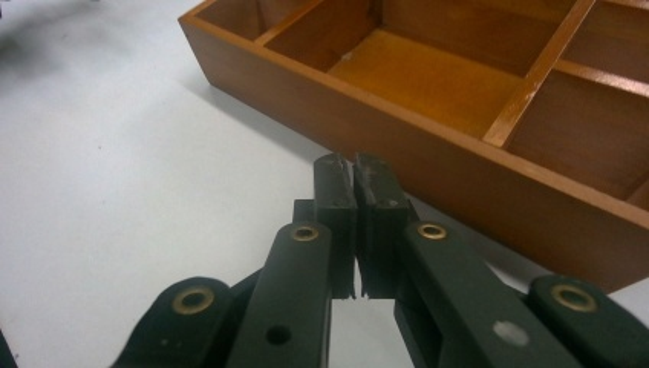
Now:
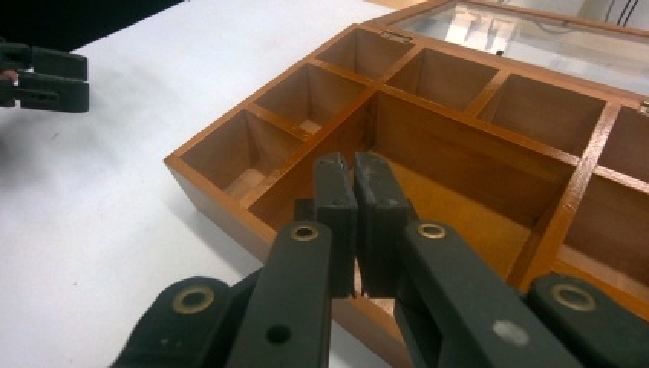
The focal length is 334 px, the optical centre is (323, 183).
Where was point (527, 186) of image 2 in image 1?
[531, 34]
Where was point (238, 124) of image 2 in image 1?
out of view
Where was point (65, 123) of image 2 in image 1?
[73, 25]
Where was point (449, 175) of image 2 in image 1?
[454, 41]
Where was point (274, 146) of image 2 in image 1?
[283, 16]
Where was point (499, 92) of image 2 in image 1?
out of view
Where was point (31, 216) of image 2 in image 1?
[52, 99]
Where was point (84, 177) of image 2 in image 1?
[99, 66]
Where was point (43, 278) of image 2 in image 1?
[70, 144]
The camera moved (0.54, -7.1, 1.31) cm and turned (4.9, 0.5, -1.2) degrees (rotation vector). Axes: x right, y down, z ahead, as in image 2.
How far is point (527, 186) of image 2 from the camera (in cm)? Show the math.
In image 1: (531, 34)
Lens distortion: small
With the camera's turn undone = (531, 34) rotated by (-4.9, -0.5, 1.2) degrees = (523, 72)
Disparity in y = 72 - 186 = -114 px
Pixels from centre = 72 - 183 = -111 px
Depth = (focal length * move down - pixels from centre * move ahead) / disparity = (334 * (-7.1) - (-111) * 1.31) / (-114) = (-2371.4 - (-145.41)) / (-114) = -2225.99 / (-114) = 19.5 cm
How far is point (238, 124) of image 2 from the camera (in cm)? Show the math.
In image 1: out of view, so can't triangulate
Depth ~ 22.2 cm
